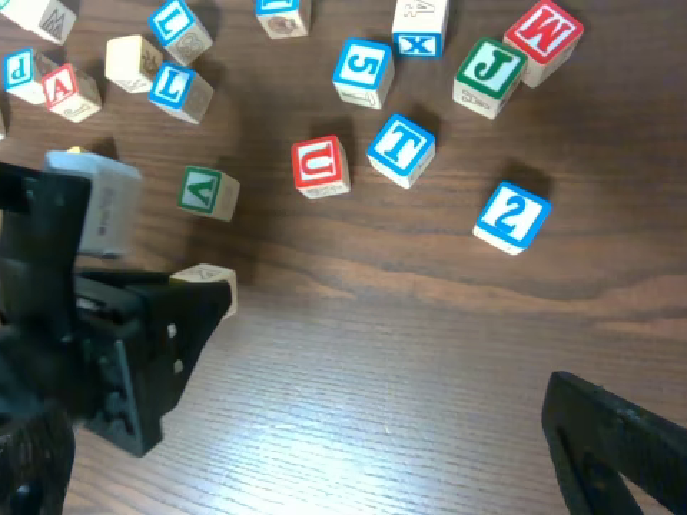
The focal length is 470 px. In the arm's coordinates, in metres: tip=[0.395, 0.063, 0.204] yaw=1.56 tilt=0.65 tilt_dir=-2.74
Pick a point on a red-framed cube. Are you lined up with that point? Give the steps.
Red-framed cube: pixel (319, 159)
Going straight down, the gripper lands at: (388, 361)
Offset right in the picture ≈ -0.035 m
Offset up in the picture ≈ 0.125 m
Picture right, in the arm's axes = (cos(yaw), sin(yaw)) = (cos(1.56), sin(1.56)) = (0.011, 1.000)
Picture up, in the arm's axes = (-sin(yaw), cos(yaw)) = (-1.000, 0.011)
Move = offset right × picture right + offset up × picture up = -0.035 × (0.011, 1.000) + 0.125 × (-1.000, 0.011) = (-0.125, -0.034) m
New position = tip + move = (0.395, 0.063) + (-0.125, -0.034) = (0.270, 0.029) m
Distance to move = √((-0.125)² + (-0.034)²) = 0.130 m
Lined up (within 0.02 m)? 0.130 ≥ 0.02, so no
